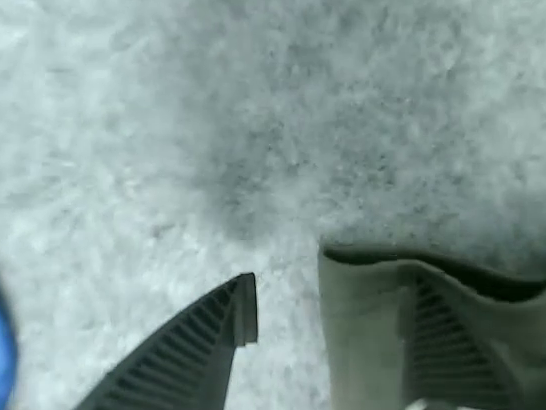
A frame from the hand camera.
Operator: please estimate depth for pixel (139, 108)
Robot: About 12.7 centimetres
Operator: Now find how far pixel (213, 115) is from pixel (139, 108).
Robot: About 2.1 centimetres
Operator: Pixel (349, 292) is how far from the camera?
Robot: About 12.6 centimetres
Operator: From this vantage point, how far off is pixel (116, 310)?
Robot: About 14.5 centimetres
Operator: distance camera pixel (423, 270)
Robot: About 11.9 centimetres
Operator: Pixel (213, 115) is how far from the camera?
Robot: About 12.6 centimetres
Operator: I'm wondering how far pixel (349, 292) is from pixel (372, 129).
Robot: About 4.6 centimetres
